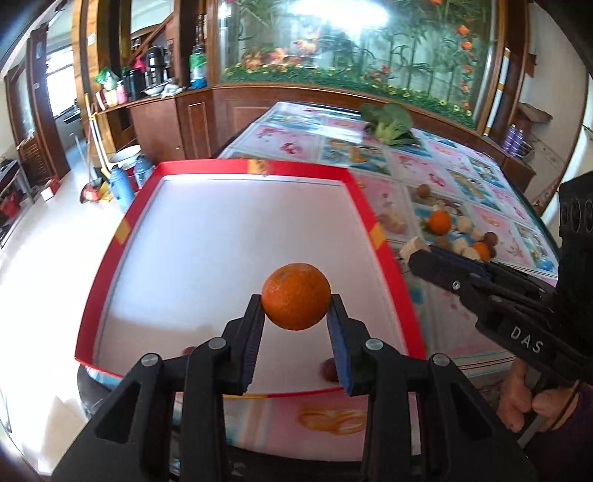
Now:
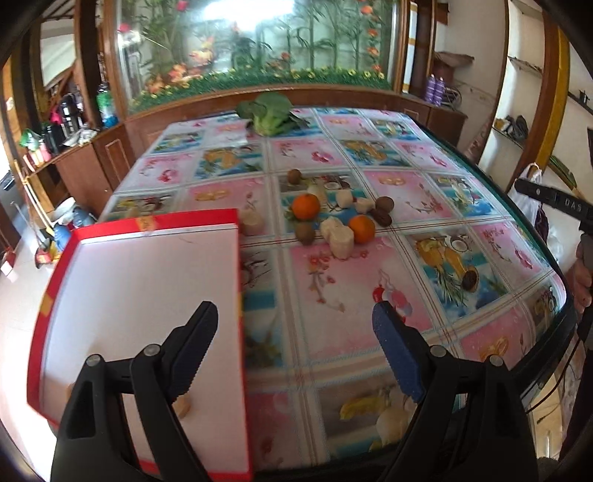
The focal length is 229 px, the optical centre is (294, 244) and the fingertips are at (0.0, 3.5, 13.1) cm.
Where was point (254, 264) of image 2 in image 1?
[401, 260]
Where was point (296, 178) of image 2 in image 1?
[426, 194]
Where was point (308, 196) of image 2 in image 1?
[445, 214]
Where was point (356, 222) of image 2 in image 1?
[479, 247]
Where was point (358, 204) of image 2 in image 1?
[474, 232]
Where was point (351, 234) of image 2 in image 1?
[478, 256]
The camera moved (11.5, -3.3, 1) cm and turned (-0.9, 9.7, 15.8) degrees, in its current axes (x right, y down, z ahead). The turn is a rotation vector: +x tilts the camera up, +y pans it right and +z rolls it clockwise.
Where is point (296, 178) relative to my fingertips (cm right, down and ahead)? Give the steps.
Match in image 1: (426, 194)
Lens distortion: too large to triangulate
Depth ≈ 31.5 cm
Right of the camera ≈ 0.4 cm
Down from the camera ≈ -9.3 cm
From the fingertips = (right, down, depth) - fingertips = (0.4, -9.3, 31.5) - (0.0, 3.5, 13.1) = (0.4, -12.8, 18.4) cm
Between the fingers? no
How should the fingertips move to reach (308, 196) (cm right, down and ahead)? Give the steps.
Match in image 1: (445, 214)
Lens distortion: too large to triangulate
Depth ≈ 25.7 cm
Right of the camera ≈ 1.7 cm
Down from the camera ≈ -5.5 cm
From the fingertips = (right, down, depth) - fingertips = (1.7, -5.5, 25.7) - (0.0, 3.5, 13.1) = (1.7, -9.0, 12.6) cm
Between the fingers? no
